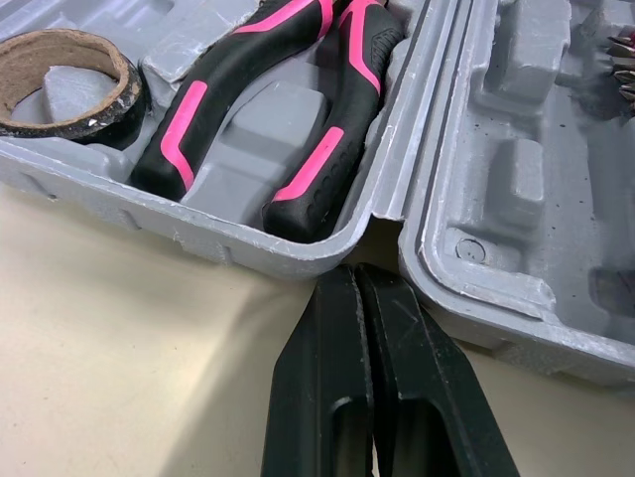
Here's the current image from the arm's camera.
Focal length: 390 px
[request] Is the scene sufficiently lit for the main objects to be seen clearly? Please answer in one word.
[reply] Yes
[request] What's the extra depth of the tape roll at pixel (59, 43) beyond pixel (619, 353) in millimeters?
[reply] 40 mm
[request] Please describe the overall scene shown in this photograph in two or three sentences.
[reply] An open grey plastic tool case with moulded compartments lies on a pale, cream-coloured surface. One half holds a tool with black and pink handles beside a roll of black tape with a brown cardboard core, while some metal pieces are partly visible at the right edge in the other half. The black jaws of a gripper extend into view from the bottom of the image.
